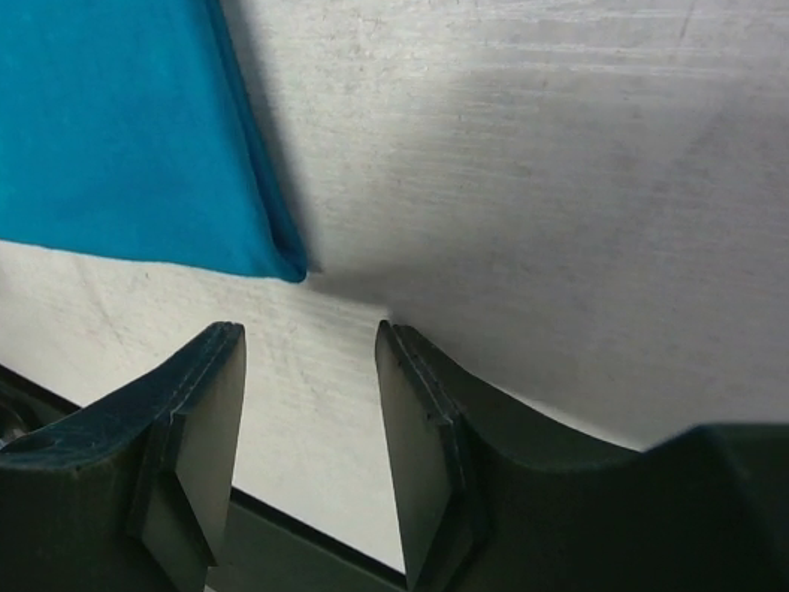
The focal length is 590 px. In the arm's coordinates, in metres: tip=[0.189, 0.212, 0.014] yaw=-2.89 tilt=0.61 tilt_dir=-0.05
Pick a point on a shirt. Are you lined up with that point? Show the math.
Shirt: at (62, 76)
Going straight down, the gripper lands at: (337, 298)
Error right in the picture ≈ -0.084 m
Error up in the picture ≈ 0.046 m
Picture right, in the arm's axes = (cos(yaw), sin(yaw)) = (cos(-2.89), sin(-2.89)) = (-0.969, -0.249)
Picture up, in the arm's axes = (-sin(yaw), cos(yaw)) = (0.249, -0.969)
Move = error right · picture right + error up · picture up = -0.084 · (-0.969, -0.249) + 0.046 · (0.249, -0.969) = (0.093, -0.024) m
Target = tip + move = (0.189, 0.212) + (0.093, -0.024) = (0.282, 0.188) m
Distance to move = √(0.093² + (-0.024)²) = 0.096 m
Lined up (within 0.02 m)? 0.096 ≥ 0.02, so no
